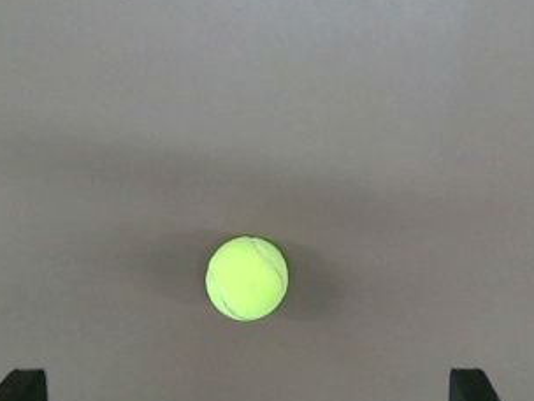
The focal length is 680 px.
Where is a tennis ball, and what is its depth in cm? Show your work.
Position in the image: (250, 280)
Edge pixels: (204, 278), (288, 278)
Apparent size = 288 - 204 = 84 px
Real size ≈ 6.6 cm
Depth = focal length * real size / apparent size = 680 * 6.6 / 84 = 53.4 cm
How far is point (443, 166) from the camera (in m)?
0.552
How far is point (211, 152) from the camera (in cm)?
54.6
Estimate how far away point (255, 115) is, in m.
0.542
